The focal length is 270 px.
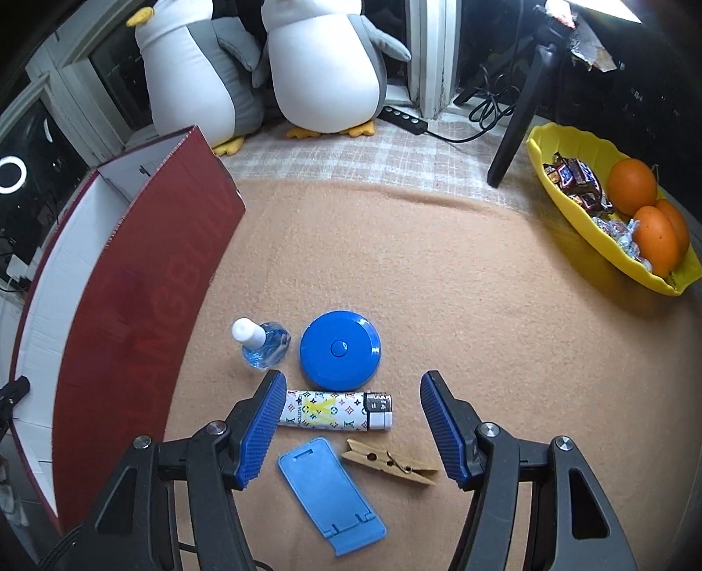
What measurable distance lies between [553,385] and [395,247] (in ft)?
0.512

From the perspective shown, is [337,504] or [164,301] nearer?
[337,504]

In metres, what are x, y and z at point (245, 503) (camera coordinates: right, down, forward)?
(-0.072, 0.134, 0.137)

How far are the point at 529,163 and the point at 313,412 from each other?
32.9 centimetres

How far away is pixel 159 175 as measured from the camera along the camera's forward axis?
0.124m

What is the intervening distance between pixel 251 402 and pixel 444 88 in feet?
1.190

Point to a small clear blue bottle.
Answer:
(262,343)

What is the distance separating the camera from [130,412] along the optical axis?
12.5 centimetres

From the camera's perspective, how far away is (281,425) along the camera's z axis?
15.8 centimetres

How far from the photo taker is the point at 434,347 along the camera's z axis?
16.8cm

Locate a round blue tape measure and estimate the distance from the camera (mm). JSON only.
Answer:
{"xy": [340, 345], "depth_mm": 160}

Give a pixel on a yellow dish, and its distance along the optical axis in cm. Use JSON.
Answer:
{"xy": [566, 185], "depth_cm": 17.5}

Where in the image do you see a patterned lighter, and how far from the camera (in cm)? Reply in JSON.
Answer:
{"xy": [338, 410], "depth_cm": 14.9}

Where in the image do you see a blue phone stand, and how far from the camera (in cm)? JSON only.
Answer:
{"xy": [331, 496], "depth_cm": 13.3}

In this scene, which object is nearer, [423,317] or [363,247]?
[423,317]

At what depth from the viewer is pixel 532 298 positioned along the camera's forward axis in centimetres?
17.1

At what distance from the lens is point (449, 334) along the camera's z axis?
0.170m

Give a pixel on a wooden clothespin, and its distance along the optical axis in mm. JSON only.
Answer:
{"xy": [391, 468], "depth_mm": 132}

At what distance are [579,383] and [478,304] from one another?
104 millimetres

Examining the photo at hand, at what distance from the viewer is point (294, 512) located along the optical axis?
0.134 m

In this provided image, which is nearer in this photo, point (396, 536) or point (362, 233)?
point (396, 536)

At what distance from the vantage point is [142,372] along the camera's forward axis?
5.44 inches

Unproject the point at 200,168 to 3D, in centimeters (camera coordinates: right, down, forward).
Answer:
(-11.2, -10.1, 15.8)
